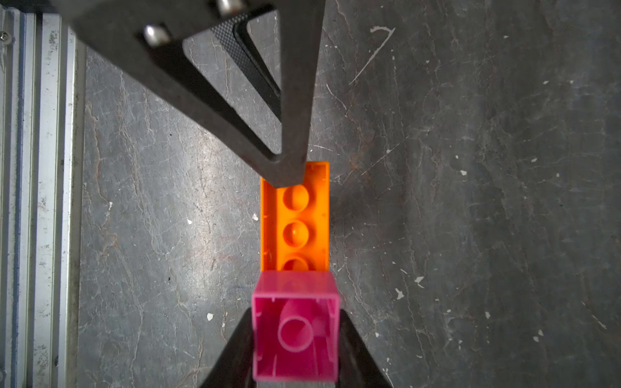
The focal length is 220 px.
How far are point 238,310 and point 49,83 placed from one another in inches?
12.27

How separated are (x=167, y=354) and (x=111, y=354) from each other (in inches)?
2.57

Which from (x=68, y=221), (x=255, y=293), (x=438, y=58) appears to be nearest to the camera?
(x=255, y=293)

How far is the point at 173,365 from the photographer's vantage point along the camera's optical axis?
239mm

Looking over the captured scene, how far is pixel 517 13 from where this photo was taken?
216 mm

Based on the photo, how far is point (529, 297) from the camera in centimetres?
22.0

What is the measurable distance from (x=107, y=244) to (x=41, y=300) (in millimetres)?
98

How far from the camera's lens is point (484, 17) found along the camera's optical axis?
21.8 cm

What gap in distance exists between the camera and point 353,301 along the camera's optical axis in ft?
0.750

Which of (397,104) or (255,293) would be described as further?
(397,104)

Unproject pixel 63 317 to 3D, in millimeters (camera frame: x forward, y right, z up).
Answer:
(245, -267, -129)

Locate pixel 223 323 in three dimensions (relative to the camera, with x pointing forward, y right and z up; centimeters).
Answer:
(23.6, -8.2, -13.0)

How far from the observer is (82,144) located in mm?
240

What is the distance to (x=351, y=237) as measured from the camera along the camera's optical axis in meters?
0.228

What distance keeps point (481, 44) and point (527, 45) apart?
0.143 feet

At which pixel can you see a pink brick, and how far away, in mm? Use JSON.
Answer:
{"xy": [302, 302], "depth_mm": 84}

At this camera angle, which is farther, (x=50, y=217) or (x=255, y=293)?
(x=50, y=217)

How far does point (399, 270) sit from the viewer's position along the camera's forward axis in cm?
22.6
